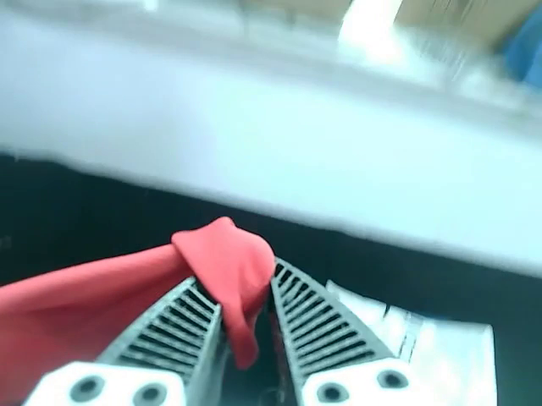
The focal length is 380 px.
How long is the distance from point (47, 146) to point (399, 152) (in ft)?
1.51

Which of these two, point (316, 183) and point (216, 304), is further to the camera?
point (316, 183)

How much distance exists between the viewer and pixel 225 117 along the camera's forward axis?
0.46m

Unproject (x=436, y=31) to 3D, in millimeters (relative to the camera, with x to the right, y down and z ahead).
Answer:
(174, -170, 395)

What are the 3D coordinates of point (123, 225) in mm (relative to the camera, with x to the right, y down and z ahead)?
(-186, 36, 500)

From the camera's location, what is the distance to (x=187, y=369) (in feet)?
0.28

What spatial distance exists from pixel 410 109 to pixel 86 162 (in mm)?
426

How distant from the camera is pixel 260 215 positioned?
0.55 m

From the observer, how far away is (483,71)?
383 mm

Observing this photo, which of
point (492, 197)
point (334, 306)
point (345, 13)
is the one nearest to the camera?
point (334, 306)

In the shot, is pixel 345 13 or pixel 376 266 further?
pixel 376 266

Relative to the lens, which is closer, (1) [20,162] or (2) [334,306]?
(2) [334,306]

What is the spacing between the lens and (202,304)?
10.8cm

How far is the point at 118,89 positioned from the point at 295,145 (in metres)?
0.22

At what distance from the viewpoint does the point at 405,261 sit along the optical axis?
0.53 meters

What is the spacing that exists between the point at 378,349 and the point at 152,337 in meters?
0.05

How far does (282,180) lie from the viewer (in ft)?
1.72

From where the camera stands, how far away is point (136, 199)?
0.54m

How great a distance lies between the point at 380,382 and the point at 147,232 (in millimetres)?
457

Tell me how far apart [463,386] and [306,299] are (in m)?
0.38

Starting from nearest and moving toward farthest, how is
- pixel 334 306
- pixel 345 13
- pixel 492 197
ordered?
pixel 334 306, pixel 345 13, pixel 492 197

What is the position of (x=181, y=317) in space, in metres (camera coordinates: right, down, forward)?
(-0.023, 0.032, 0.103)

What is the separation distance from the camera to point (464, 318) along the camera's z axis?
1.583 feet
